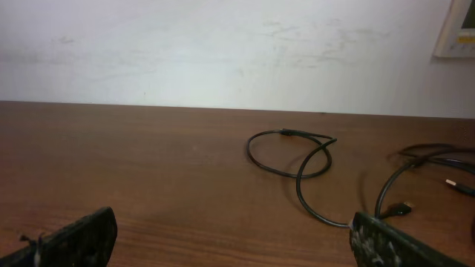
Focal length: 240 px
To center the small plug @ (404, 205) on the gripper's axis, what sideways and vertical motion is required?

right: 8.9 inches; down: 5.9 inches

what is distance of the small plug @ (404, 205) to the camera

12.6 inches

